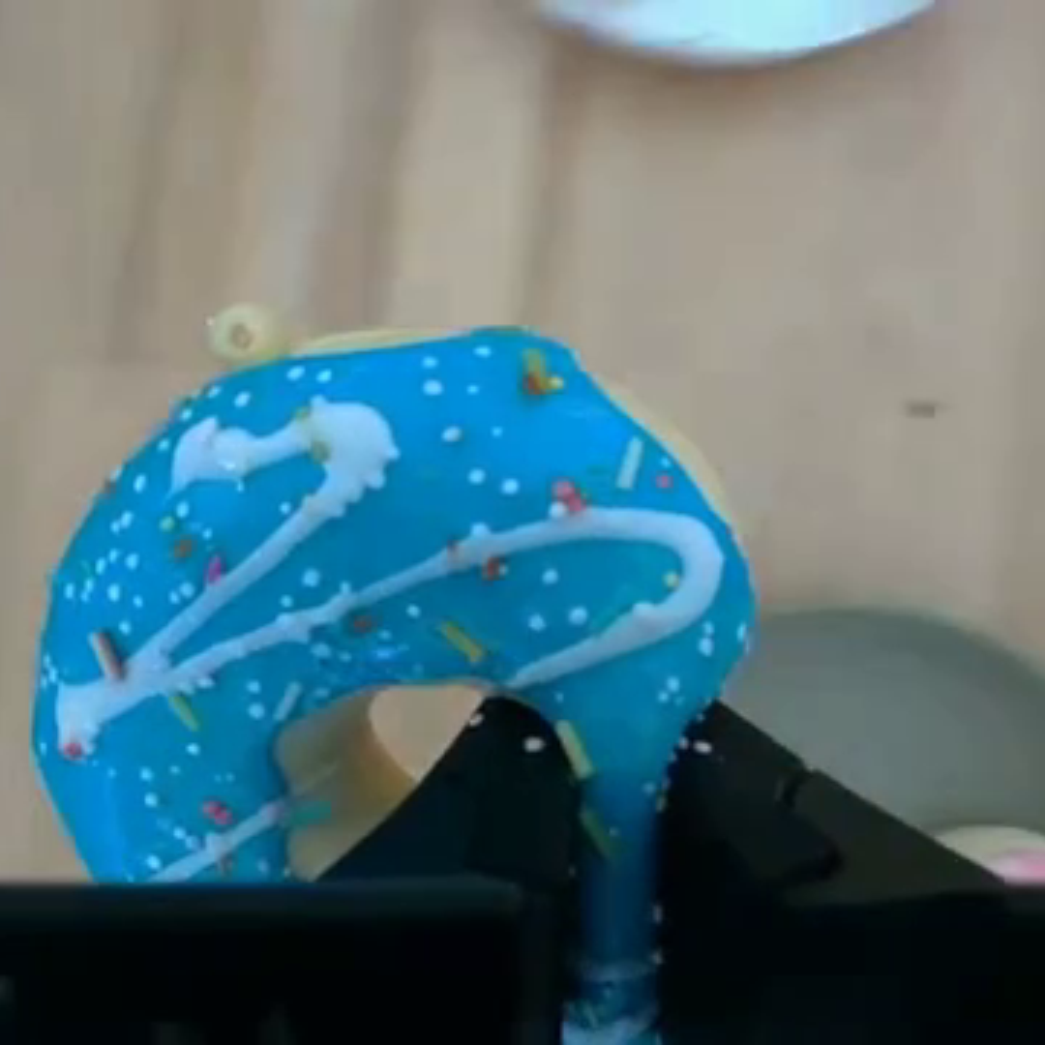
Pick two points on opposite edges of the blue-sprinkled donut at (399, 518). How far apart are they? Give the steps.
Actual span ≈ 6.2 cm
Opposite edges: (77, 534), (692, 717)
Apparent span = √((692 − 77)² + (717 − 534)²) = 642 px
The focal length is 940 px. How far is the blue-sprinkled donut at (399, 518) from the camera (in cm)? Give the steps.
Depth = focal length × actual span / apparent span = 940 × 6.2 / 642 = 9.1 cm
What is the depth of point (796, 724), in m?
0.265
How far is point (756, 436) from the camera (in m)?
0.274
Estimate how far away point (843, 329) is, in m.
0.277
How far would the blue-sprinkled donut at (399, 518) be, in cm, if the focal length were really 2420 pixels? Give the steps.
Depth = focal length × actual span / apparent span = 2420 × 6.2 / 642 = 23.4 cm
